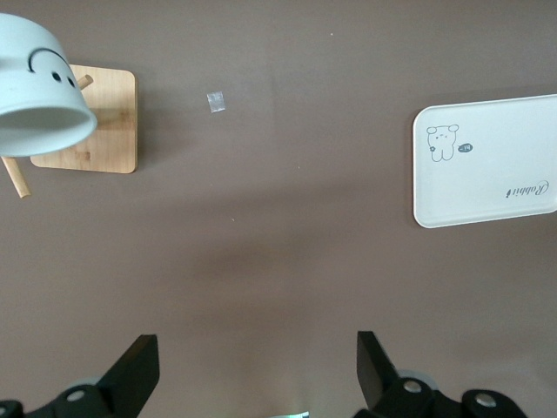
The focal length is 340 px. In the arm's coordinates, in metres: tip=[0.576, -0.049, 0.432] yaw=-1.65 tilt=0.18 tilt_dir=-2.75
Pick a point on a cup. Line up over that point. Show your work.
Cup: pixel (39, 97)
Spot straight below the gripper: (254, 186)
Gap right in the image ≈ -0.154 m
Gap up in the image ≈ 0.126 m
Image right, in the arm's axes = (cos(yaw), sin(yaw)) = (cos(-1.65), sin(-1.65)) = (-0.079, -0.997)
Image up, in the arm's axes = (-sin(yaw), cos(yaw)) = (0.997, -0.079)
Move = gap right · image right + gap up · image up = -0.154 · (-0.079, -0.997) + 0.126 · (0.997, -0.079) = (0.138, 0.144) m
Goal = tip + move = (0.576, -0.049) + (0.138, 0.144) = (0.714, 0.095) m
Length of the move = √(0.138² + 0.144²) = 0.199 m
Lined up to begin with (within 0.02 m)? 0.199 ≥ 0.02, so no
